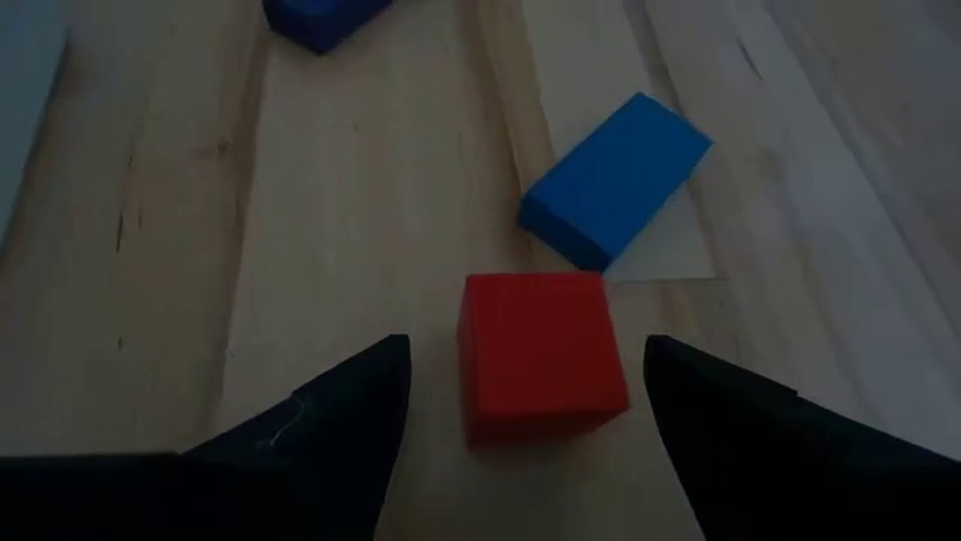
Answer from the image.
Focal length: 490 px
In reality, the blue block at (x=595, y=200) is 3.0 cm wide.
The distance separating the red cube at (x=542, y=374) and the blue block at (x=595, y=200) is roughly 6.1 cm.
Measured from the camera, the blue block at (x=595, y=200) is 13.6 cm away.
